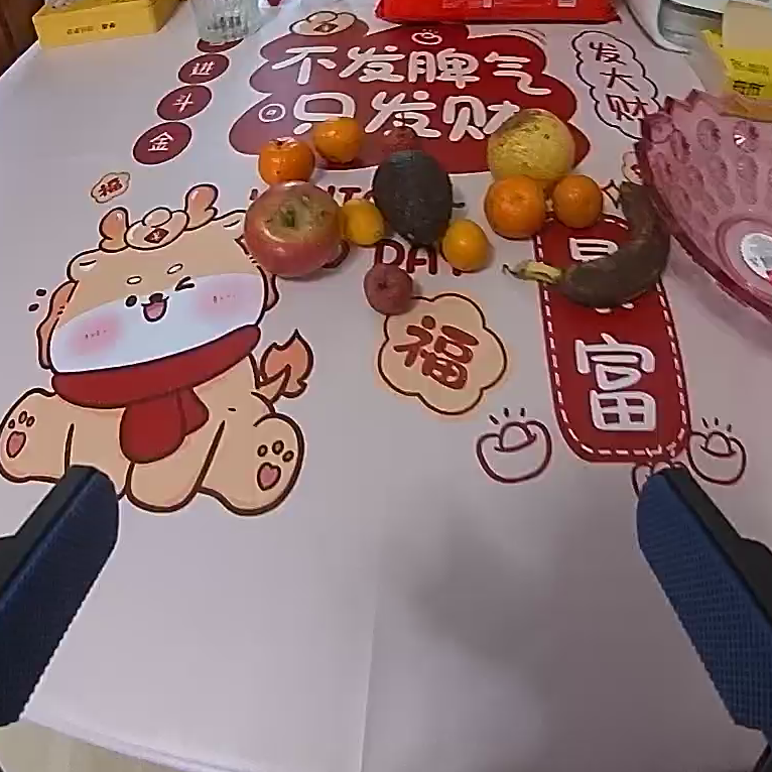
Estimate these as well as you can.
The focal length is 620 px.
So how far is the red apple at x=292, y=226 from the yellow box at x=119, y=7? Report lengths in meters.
The estimated distance from the yellow box at x=119, y=7 to the red apple at x=292, y=226 is 0.493 meters.
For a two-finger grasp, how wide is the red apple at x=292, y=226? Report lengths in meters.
The red apple at x=292, y=226 is approximately 0.065 meters in width.
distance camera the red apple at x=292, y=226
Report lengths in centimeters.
The range from the camera to the red apple at x=292, y=226 is 40.0 centimeters.
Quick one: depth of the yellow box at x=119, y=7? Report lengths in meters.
The distance between the lens and the yellow box at x=119, y=7 is 0.670 meters.
